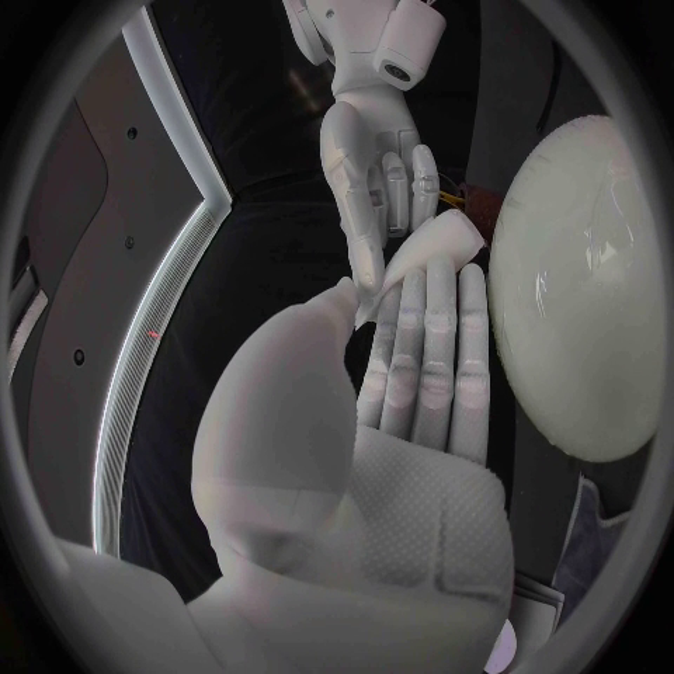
What's the distance from my viewpoint to point [207, 230]?
(A) 60.9 cm
(B) 18.6 cm
(C) 33.7 cm
(D) 110.1 cm
D
How far is point [181, 275] from point [207, 232]?
(A) 31.3 cm
(B) 7.6 cm
(C) 15.4 cm
A
Measured from the camera, is point [326, 233] farther than point [238, 194]?
(A) No
(B) Yes
A
What's the distance to point [207, 232] from the camera position?
(A) 12.1 cm
(B) 25.3 cm
(C) 110.2 cm
(D) 52.9 cm
C
